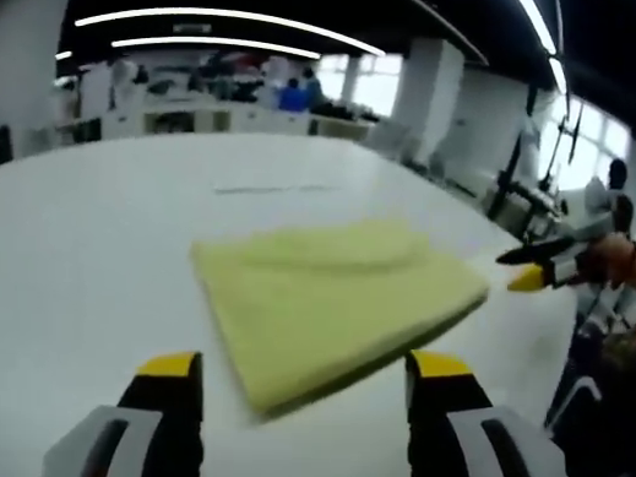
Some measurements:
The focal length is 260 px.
* **the surface at <276, 49> observed depth (centimetres):** 507
* **depth gap the surface at <411, 43> vs the surface at <380, 228> (centimetres):** 317
* **spatial distance the surface at <276, 49> to the surface at <380, 228> (centimetres):** 660
* **distance camera to the surface at <379, 72> (centimetres):** 471
* **the surface at <376, 52> distance from viewpoint (centimetres):** 460
* **less depth (the surface at <440, 136> vs the surface at <409, 186>):** surface at <409, 186>
